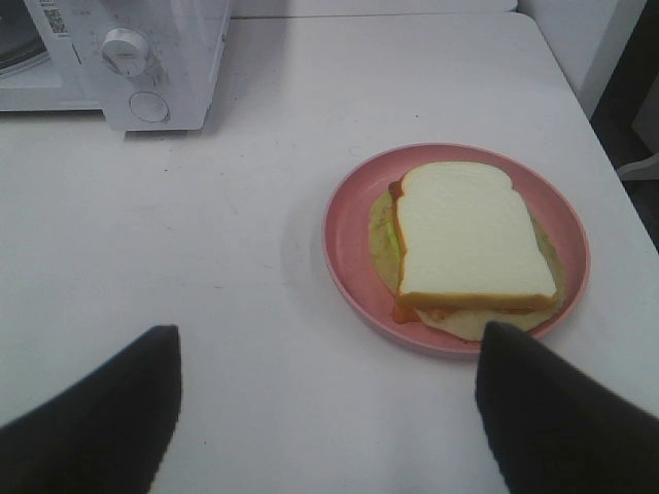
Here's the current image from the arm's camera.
(1) camera to the white-bread sandwich at (469,248) distance pls
Use mm.
Solution: 366
(2) For this image, determine the depth of point (586,148). Use mm.
Solution: 509
(3) Which is closest to the camera between point (284,382) and point (583,397)?
Solution: point (583,397)
(4) Which lies at a shorter distance from the camera: point (312,84) or point (611,349)?
Solution: point (611,349)
(5) Give the depth of point (69,345) relative to the camera. Use mm.
Solution: 379
